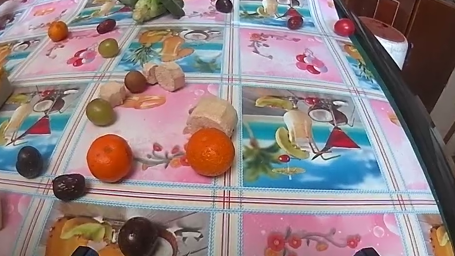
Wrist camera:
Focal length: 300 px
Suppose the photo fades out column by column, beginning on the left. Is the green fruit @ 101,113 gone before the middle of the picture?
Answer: yes
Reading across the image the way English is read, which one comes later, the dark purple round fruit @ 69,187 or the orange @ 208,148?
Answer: the orange
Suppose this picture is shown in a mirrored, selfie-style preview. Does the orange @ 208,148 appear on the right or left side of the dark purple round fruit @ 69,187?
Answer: left
